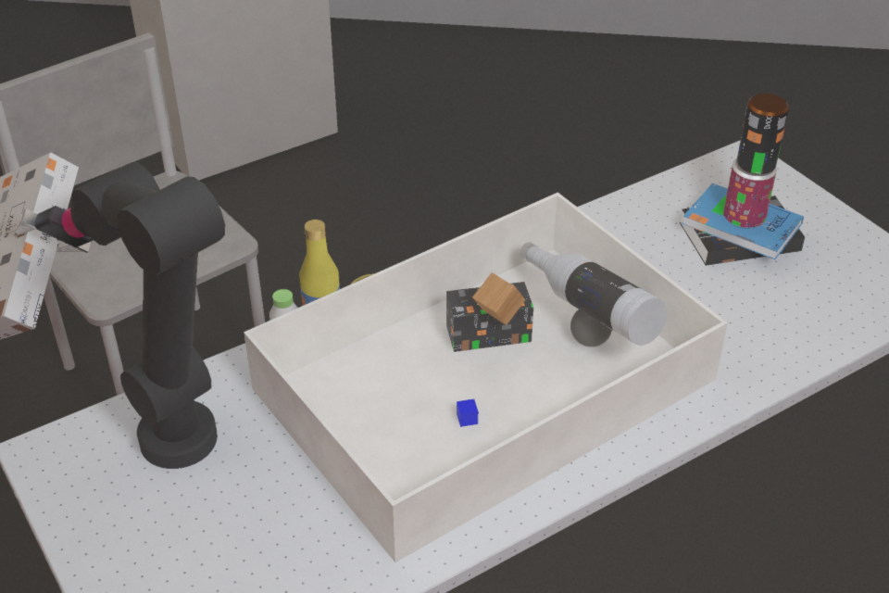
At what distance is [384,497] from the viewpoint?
5.185 ft

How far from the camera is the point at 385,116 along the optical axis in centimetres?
416.5

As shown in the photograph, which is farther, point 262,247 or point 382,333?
point 262,247

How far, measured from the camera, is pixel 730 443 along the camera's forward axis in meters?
3.051

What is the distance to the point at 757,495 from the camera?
292.6 cm

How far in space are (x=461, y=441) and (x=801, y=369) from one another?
0.558m

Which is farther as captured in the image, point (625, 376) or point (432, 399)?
point (432, 399)

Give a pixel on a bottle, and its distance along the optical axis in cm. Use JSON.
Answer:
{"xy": [601, 294], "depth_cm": 183.8}

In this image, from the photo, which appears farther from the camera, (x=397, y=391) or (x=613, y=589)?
(x=613, y=589)

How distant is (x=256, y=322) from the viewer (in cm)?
304.9

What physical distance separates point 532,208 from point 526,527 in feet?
1.927

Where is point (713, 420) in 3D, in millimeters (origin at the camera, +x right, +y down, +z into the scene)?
(405, 186, 1843)

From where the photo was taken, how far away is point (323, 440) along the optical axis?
1699 mm

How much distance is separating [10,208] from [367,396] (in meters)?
0.629

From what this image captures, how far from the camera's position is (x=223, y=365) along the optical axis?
193.1cm

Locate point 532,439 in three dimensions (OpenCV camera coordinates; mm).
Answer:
(120, 197, 1681)

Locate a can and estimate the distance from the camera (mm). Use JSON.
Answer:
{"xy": [748, 197], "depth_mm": 2067}

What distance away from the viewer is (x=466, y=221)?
3726 millimetres

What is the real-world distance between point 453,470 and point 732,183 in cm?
78.7
